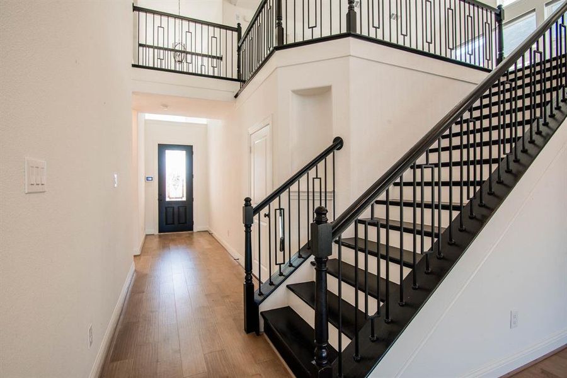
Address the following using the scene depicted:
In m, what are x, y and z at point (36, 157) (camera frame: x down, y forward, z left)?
(-0.12, 1.09, 0.95)

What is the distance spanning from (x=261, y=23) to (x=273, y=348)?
151 inches

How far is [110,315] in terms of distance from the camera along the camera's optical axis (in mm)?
2412

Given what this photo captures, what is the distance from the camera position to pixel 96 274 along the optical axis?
1954 millimetres

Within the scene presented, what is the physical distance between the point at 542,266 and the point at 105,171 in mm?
3447

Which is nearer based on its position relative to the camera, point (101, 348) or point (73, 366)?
point (73, 366)

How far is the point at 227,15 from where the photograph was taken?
6.00 metres

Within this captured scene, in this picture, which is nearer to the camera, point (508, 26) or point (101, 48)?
point (101, 48)

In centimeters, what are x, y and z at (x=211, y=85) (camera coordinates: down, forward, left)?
(-164, 449, 114)

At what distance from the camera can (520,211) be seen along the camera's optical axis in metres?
1.97

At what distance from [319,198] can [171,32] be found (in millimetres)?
5537

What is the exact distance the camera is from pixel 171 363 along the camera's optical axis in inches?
82.3

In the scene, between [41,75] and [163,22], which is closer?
[41,75]

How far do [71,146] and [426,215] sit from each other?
259cm

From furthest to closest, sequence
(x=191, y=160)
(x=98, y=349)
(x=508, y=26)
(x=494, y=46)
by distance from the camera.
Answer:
(x=191, y=160) → (x=508, y=26) → (x=494, y=46) → (x=98, y=349)

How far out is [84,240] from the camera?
167cm

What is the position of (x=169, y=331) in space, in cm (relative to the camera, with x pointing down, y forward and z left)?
(128, 254, 102)

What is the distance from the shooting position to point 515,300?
79.0 inches

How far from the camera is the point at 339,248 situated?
4.66 ft

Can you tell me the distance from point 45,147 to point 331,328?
6.34 feet

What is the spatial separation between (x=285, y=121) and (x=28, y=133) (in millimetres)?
2351

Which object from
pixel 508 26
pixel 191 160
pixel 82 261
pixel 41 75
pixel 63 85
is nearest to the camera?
pixel 41 75

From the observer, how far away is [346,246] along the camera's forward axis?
258 cm
